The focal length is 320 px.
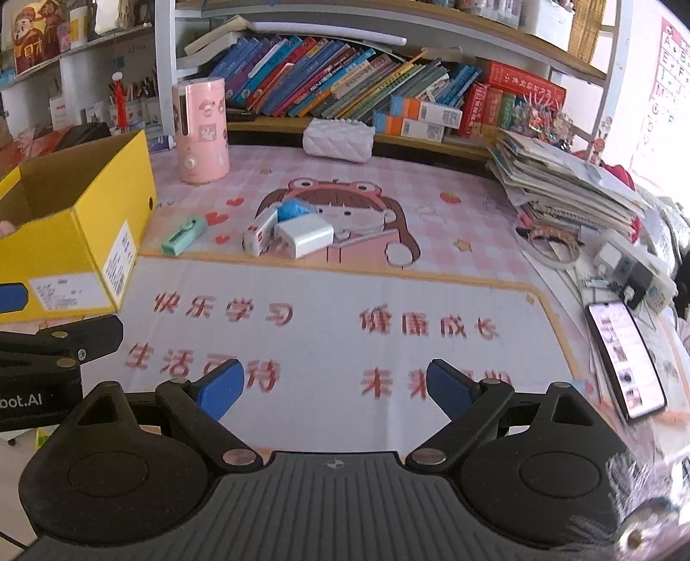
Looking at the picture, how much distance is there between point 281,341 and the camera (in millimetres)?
258

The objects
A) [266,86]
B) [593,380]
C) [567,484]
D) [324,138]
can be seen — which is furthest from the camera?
[266,86]

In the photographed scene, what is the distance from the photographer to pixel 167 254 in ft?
1.062

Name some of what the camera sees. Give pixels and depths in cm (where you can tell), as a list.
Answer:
- phone (625, 358)
- white charger (304, 237): 32.5 cm
- white eraser box (260, 232): 32.2 cm

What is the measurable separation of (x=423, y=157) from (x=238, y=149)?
368 millimetres

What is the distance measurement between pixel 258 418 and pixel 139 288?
186 mm

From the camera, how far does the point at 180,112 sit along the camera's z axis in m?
0.369

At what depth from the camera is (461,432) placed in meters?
0.064

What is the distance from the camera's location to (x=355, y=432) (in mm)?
206

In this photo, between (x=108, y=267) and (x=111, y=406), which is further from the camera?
(x=108, y=267)

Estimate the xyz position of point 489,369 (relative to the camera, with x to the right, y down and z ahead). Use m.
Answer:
(0.135, 0.072, 0.250)

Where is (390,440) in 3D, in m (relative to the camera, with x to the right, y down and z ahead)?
(0.039, 0.106, 0.203)

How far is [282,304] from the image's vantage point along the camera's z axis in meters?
0.287

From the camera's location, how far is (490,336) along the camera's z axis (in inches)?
10.91

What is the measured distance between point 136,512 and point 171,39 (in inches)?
28.45

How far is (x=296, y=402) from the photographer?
0.220 m

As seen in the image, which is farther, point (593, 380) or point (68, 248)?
point (593, 380)

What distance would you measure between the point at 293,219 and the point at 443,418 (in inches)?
9.76
